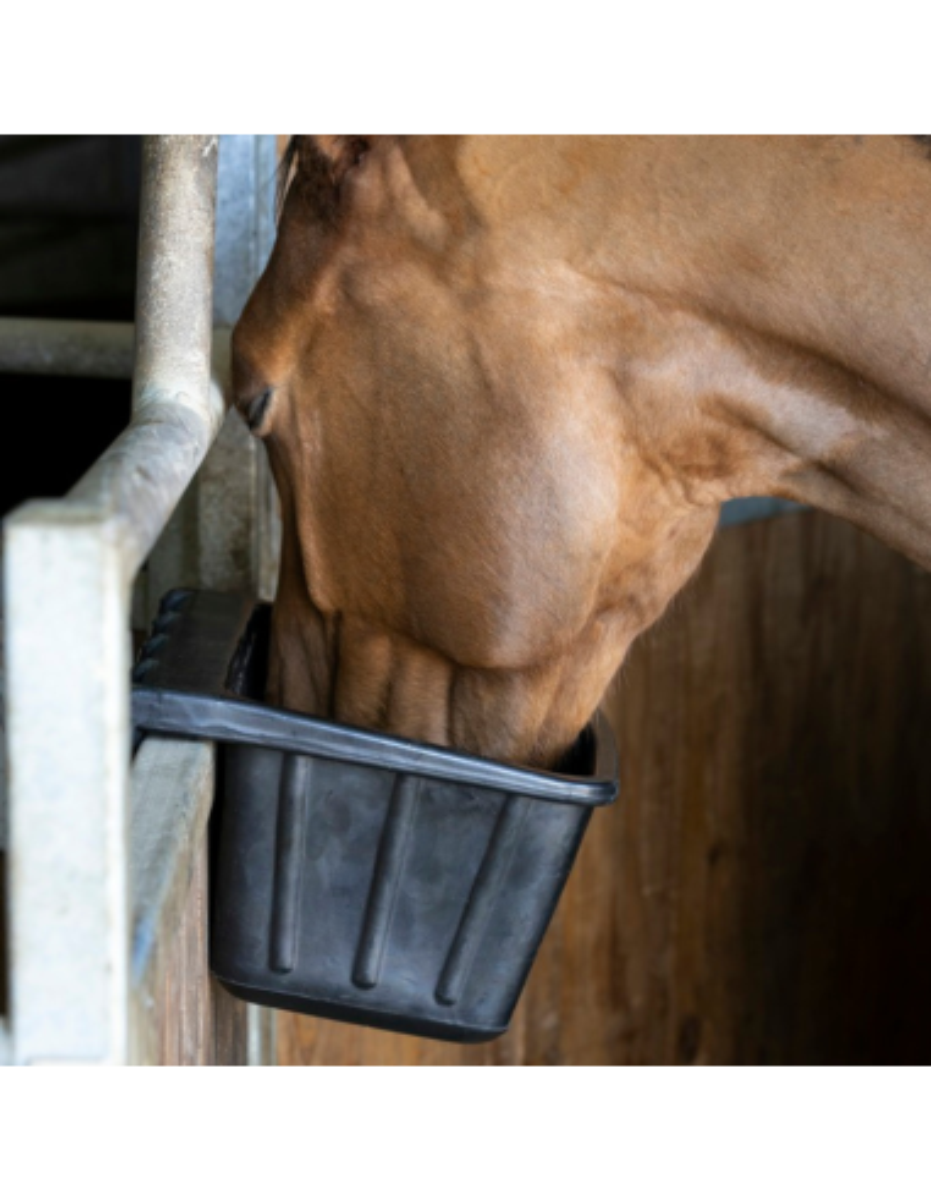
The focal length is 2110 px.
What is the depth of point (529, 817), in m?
1.368
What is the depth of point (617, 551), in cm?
154.6
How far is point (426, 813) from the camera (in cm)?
133.9
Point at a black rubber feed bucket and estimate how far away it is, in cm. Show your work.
Pixel: (362, 842)
Edges: (138, 666), (529, 969)
Size in pixels = √((529 - 138)² + (969 - 666)²) = 495 px
True size ≈ 32.0 cm
Distance from the camera = focal length × true size / size in pixels = 2110 × 32.0 / 495 = 136.4 cm
